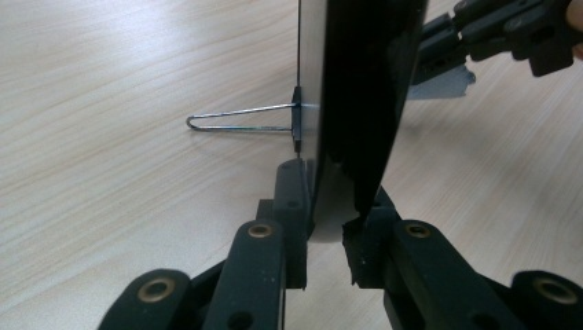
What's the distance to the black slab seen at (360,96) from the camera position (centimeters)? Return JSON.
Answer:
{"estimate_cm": 5}
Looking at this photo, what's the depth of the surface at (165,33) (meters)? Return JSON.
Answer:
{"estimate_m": 0.24}
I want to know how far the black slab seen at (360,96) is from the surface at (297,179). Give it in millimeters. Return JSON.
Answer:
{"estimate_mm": 48}
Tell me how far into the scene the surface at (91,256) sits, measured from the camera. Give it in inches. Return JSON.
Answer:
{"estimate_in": 6}
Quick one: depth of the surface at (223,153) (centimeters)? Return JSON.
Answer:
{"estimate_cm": 19}
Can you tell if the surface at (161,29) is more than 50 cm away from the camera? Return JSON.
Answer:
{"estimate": false}
